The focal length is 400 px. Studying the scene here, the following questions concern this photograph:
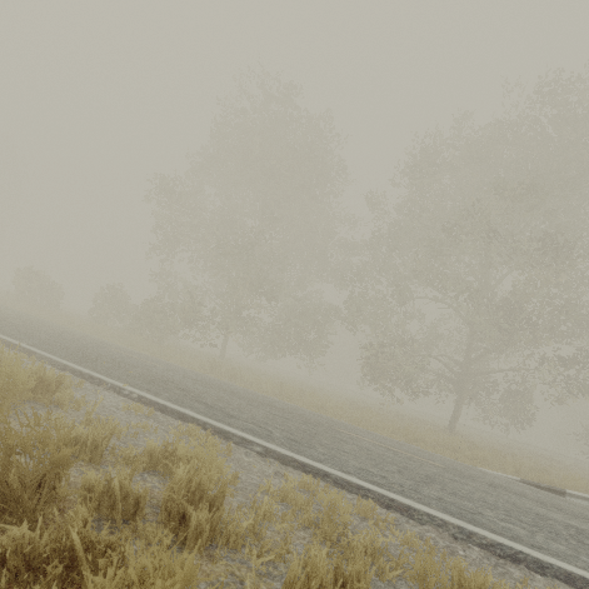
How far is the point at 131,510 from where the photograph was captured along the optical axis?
2.69 meters

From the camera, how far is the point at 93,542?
2.01 metres

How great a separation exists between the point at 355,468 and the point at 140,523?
3.85 meters

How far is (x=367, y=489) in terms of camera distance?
16.6ft

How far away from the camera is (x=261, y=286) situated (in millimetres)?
21829

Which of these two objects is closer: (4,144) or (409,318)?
(409,318)

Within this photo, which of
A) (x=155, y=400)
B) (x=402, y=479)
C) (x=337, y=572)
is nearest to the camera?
(x=337, y=572)

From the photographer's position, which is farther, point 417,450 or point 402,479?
point 417,450

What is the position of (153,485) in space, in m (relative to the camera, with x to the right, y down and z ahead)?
(-1.24, 1.68, 3.38)

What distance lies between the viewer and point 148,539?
2490 millimetres

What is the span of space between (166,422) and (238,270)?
53.3ft

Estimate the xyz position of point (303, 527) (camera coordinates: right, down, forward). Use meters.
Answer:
(0.07, 2.08, 3.54)

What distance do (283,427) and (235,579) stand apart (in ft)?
16.1

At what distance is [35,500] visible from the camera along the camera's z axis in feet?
7.28

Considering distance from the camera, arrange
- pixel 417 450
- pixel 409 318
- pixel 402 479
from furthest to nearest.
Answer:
1. pixel 409 318
2. pixel 417 450
3. pixel 402 479

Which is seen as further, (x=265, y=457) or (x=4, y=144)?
(x=4, y=144)

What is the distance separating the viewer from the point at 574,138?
18211 mm

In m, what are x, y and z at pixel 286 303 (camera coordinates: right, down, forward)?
(-0.50, 0.53, 23.18)

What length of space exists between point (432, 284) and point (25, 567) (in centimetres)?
2148

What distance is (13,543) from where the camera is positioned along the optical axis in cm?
191

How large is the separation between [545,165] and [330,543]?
77.1 feet

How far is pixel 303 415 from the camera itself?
9.60 metres

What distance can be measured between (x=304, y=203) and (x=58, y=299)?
19370 millimetres
